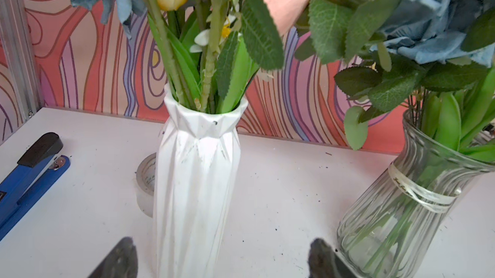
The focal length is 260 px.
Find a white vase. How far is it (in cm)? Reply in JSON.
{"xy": [198, 153], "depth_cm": 19.3}
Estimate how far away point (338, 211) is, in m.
0.441
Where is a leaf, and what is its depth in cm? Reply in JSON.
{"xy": [264, 45], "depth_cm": 10.4}
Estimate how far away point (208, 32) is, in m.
0.146
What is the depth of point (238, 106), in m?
0.190
